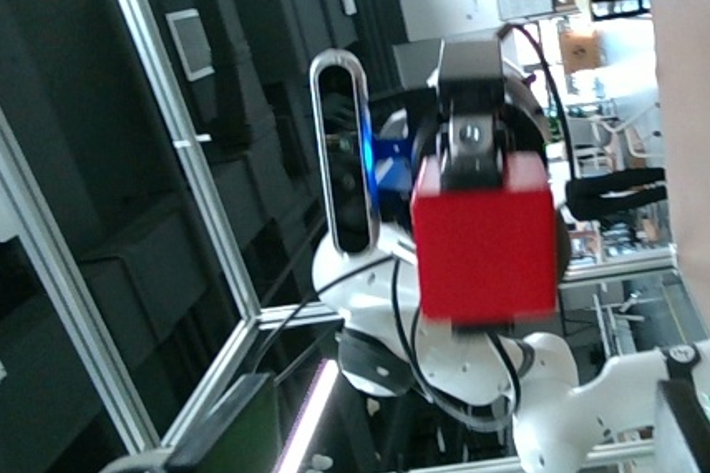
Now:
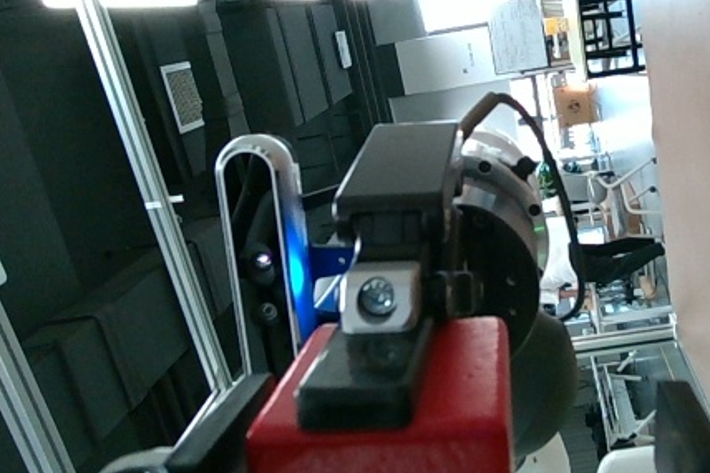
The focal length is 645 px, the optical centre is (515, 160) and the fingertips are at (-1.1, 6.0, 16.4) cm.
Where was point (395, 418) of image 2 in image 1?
[495, 182]
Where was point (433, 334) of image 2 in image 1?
[504, 155]
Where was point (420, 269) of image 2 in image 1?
[492, 121]
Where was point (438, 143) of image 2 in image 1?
[493, 49]
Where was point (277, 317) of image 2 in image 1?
[355, 187]
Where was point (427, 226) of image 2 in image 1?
[494, 98]
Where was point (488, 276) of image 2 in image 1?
[521, 141]
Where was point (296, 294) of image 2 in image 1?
[368, 170]
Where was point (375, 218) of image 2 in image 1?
[463, 92]
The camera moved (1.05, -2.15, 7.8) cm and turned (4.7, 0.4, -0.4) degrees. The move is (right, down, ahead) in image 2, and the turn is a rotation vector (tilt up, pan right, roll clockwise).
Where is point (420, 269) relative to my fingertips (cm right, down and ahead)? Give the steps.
In image 1: (492, 121)
Lens distortion: small
Without the rotation = (492, 121) rotated by (-4.7, -0.4, 0.4) degrees = (488, 174)
Shift in y = 174 - 269 = -95 px
Pixels from centre = 174 - 160 = 14 px
Depth = (focal length × move down - pixels from centre × move ahead) / shift = (645 × (-2.15) - 14 × 7.8) / (-95) = (-1386.75 - 109.2) / (-95) = -1495.95 / (-95) = 15.7 cm
Right of the camera = (x - centre x) × depth / focal length = (420 - 515) × 15.7 / 645 = -2.3 cm
Down from the camera = (y - centre y) × depth / focal length = (269 - 160) × 15.7 / 645 = 2.7 cm
Offset = (right, down, depth) - fingertips = (-2.3, 2.7, 15.7) - (-1.1, 6.0, 16.4) = (-1.2, -3.3, -0.7) cm
Between the fingers? no
